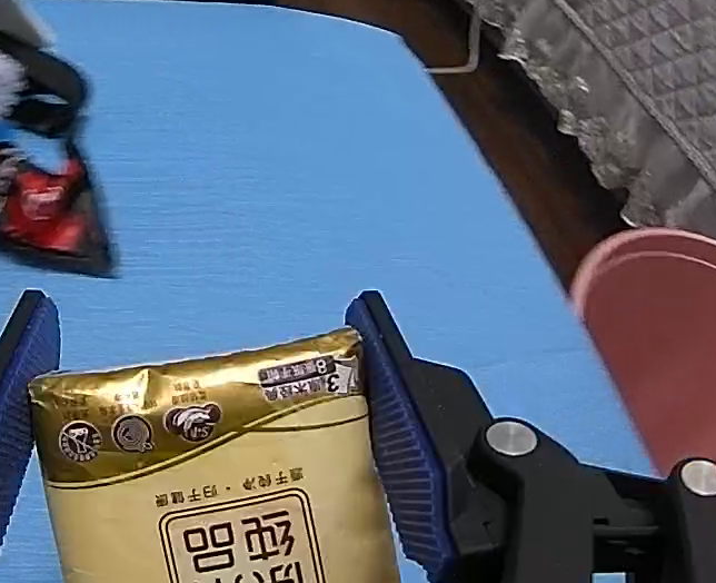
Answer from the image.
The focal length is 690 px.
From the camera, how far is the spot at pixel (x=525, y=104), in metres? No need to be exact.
1.14 metres
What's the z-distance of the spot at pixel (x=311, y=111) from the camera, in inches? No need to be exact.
15 inches
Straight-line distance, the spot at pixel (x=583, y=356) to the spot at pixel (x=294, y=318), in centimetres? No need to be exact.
13 centimetres
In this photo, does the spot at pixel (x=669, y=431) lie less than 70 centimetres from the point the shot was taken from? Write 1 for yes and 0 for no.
1
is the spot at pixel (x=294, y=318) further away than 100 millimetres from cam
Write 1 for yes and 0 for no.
1
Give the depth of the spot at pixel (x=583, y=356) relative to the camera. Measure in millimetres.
300 millimetres
